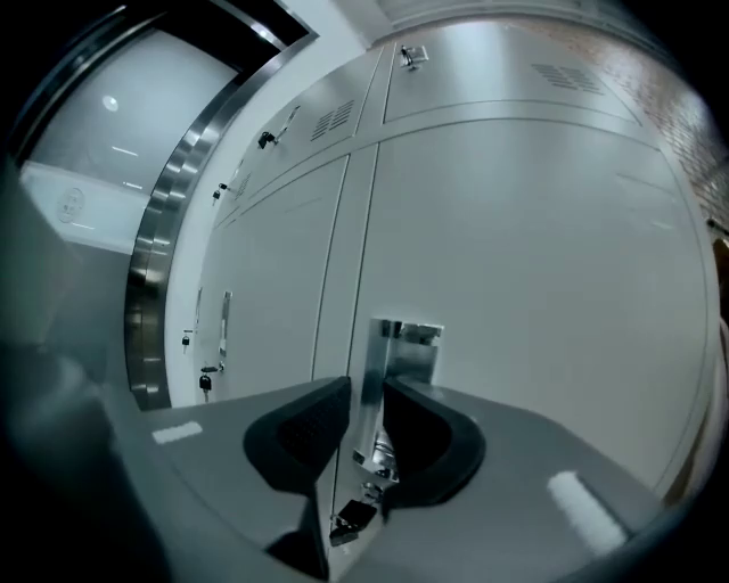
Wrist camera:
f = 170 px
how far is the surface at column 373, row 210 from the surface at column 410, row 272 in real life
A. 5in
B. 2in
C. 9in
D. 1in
B
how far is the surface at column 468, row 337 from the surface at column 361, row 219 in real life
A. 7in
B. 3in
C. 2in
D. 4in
D
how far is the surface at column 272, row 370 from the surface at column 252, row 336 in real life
2in
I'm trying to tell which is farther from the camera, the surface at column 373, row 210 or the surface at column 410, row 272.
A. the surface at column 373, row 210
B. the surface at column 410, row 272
A
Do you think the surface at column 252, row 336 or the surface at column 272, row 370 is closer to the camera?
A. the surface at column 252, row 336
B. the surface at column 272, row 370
B
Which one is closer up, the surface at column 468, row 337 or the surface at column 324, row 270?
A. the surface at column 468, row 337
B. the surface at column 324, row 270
A
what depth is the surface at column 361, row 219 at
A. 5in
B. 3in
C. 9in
A
